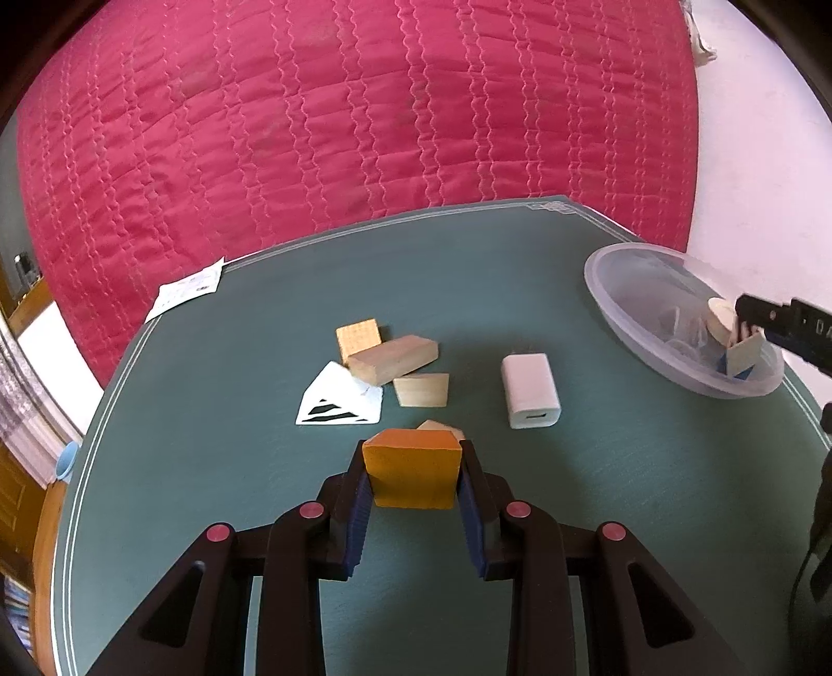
Operator: teleop here, will the paper slip @ x=336, y=398 fit between the pads at 2.7 inches open?
Robot: yes
Operator: Tell me how far into the scene the orange block @ x=411, y=466 sits, measured from the camera. Use inches. Reply in plain English.
Robot: Looking through the camera, the orange block @ x=411, y=466 is about 3.8 inches away.
Operator: Need depth of the paper slip @ x=336, y=398 from the camera. Use inches. Reply in plain English.
Robot: The z-distance from the camera to the paper slip @ x=336, y=398 is 7.5 inches.
